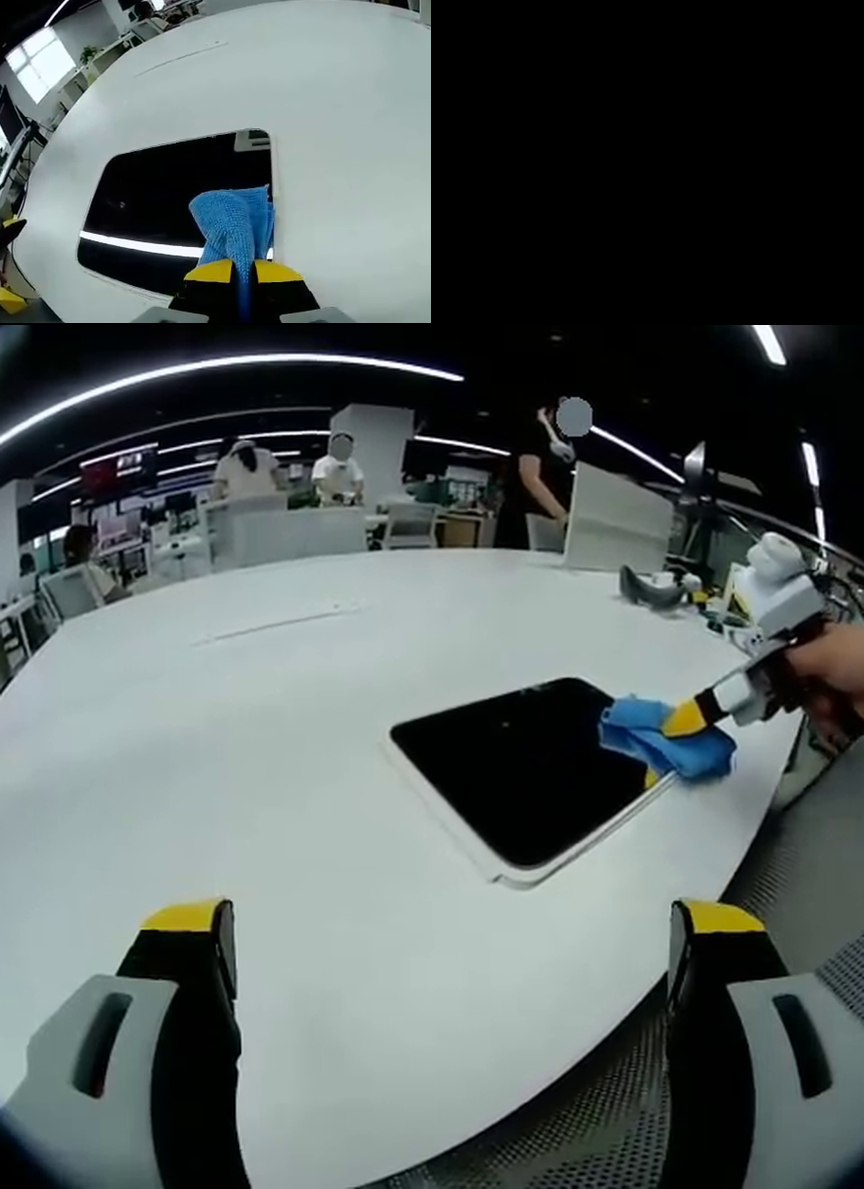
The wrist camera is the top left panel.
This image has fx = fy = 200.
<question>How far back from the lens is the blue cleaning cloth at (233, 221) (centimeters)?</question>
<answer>It's roughly 11.1 centimeters from the lens.</answer>
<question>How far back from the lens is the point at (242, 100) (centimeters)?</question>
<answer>It's roughly 24.8 centimeters from the lens.</answer>
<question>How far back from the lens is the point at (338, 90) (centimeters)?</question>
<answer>It's roughly 20.5 centimeters from the lens.</answer>
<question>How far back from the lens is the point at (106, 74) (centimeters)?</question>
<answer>It's roughly 75.7 centimeters from the lens.</answer>
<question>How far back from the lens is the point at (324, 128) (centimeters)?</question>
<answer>It's roughly 17.6 centimeters from the lens.</answer>
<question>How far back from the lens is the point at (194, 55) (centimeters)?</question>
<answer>It's roughly 43.0 centimeters from the lens.</answer>
